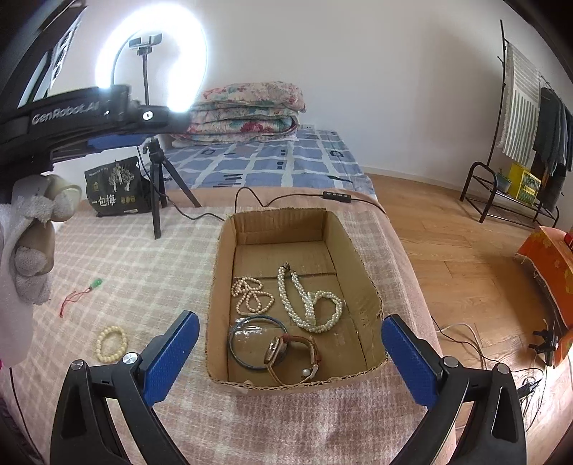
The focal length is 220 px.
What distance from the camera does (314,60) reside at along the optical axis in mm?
1053

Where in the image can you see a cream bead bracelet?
(110,342)

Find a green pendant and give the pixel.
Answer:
[80, 295]

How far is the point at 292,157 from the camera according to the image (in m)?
0.804

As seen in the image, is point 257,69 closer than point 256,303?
No

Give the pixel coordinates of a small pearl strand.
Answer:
(250, 295)

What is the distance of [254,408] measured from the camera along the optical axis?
18.2 centimetres

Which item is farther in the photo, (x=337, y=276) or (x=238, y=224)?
(x=238, y=224)

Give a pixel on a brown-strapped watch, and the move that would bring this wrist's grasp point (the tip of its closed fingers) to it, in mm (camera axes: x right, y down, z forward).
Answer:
[290, 354], offset (2, 81, 96)

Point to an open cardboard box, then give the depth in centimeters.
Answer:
[352,253], 28.0 centimeters

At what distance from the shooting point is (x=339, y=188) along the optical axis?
593 mm

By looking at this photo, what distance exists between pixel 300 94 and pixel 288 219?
1.001 metres

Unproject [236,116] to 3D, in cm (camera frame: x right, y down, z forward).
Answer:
(-25.8, -65.6, 93.4)

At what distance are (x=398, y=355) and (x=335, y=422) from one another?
158 mm

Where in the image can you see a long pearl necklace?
[308,304]

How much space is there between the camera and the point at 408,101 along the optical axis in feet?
3.740

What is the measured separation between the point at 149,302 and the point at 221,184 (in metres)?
0.434

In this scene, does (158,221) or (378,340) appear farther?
(158,221)

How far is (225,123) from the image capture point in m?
0.960

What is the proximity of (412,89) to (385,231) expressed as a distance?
4.740 feet

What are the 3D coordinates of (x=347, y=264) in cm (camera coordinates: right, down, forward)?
(8.1, 2.2, 29.0)

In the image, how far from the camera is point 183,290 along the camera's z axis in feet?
0.982

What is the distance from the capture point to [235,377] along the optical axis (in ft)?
0.670
